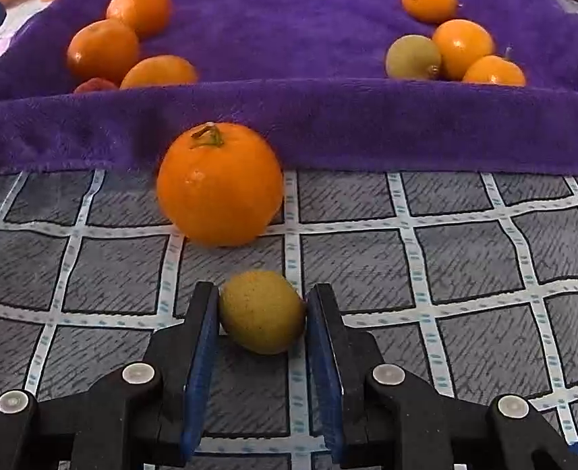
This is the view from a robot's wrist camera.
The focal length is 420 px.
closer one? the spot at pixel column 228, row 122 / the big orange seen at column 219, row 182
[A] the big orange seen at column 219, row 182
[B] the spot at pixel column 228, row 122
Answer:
[A] the big orange seen at column 219, row 182
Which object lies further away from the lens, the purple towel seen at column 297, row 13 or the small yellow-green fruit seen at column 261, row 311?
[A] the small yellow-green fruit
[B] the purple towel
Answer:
[B] the purple towel
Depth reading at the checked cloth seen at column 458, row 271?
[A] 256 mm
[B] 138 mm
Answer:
[B] 138 mm
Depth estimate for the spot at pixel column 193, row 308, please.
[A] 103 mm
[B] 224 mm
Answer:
[A] 103 mm
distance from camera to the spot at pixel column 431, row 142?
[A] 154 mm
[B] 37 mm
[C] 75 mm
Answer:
[A] 154 mm
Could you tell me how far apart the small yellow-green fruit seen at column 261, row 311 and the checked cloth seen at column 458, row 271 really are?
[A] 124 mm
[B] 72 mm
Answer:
[B] 72 mm
